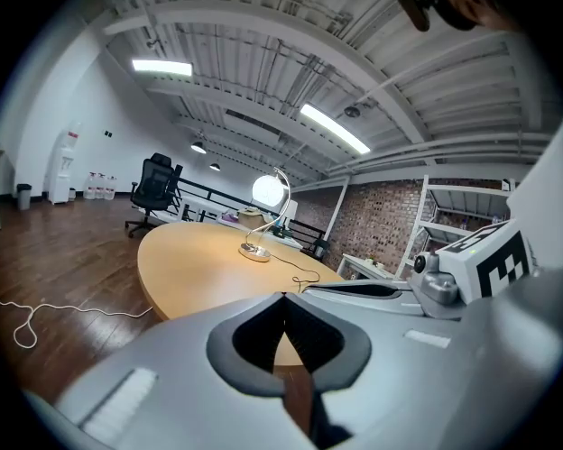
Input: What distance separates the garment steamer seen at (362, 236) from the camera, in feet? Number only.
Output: not in view
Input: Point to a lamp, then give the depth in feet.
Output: (267, 192), 1.7 feet
